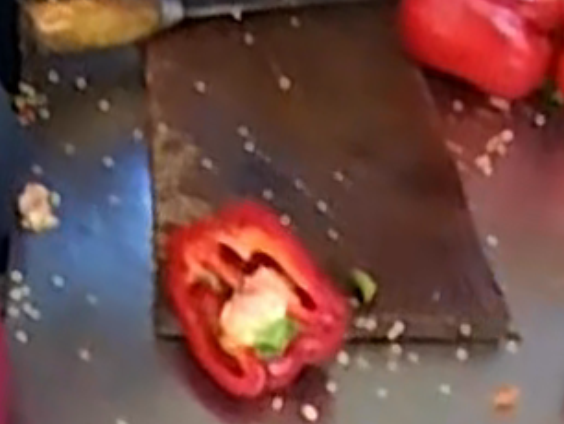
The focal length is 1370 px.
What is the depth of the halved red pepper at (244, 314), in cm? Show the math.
Edges: (178, 225), (289, 388)
Actual size ~ 8.9 cm
Apparent size = sqrt((289 - 178)**2 + (388 - 225)**2) = 197 px
Depth = focal length * actual size / apparent size = 1370 * 8.9 / 197 = 61.9 cm
